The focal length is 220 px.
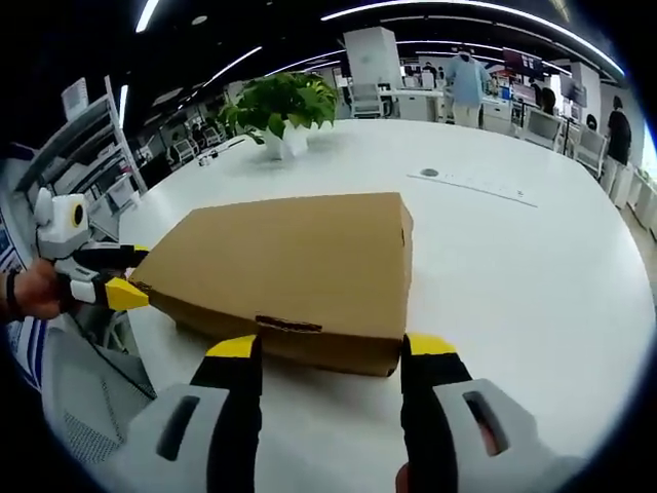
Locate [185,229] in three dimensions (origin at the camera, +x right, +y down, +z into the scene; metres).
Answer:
(-0.188, -0.017, 0.237)

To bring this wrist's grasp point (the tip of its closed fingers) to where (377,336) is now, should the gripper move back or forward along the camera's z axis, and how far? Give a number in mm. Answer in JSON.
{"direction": "back", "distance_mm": 32}

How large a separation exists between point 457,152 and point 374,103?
279.9 centimetres

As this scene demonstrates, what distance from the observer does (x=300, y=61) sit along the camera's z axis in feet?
14.79

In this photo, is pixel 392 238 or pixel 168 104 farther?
pixel 168 104

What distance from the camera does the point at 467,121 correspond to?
1.85 m

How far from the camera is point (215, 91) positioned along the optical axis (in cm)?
455.8

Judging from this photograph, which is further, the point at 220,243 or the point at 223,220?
the point at 223,220

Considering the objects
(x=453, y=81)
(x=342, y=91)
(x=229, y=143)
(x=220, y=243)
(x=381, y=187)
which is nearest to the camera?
(x=220, y=243)

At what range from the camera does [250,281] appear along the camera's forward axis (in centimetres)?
14.3

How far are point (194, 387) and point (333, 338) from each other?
72 millimetres

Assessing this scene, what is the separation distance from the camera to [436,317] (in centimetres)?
19.2

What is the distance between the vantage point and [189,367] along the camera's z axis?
7.47 inches

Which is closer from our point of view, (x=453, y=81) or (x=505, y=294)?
(x=505, y=294)

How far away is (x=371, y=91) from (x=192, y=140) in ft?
15.28

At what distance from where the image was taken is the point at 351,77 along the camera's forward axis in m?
4.30

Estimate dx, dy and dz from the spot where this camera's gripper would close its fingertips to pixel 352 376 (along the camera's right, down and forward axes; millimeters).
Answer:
(9, 65, 40)

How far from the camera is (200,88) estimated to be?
426.1 cm

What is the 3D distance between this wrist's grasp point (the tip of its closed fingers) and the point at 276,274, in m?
0.06

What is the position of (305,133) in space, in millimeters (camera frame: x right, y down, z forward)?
(-82, -373, 667)

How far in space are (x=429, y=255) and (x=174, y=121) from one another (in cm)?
707.4

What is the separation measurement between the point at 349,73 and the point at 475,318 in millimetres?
6144

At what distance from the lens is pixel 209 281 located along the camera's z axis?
150mm

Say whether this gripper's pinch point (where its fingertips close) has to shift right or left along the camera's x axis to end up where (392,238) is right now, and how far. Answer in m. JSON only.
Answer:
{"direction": "right", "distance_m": 0.033}

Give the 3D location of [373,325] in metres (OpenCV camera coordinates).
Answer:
(0.022, 0.041, 0.101)

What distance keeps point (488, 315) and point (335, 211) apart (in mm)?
194

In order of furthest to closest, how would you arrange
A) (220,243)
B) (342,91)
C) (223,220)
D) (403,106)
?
(342,91) > (403,106) > (223,220) > (220,243)
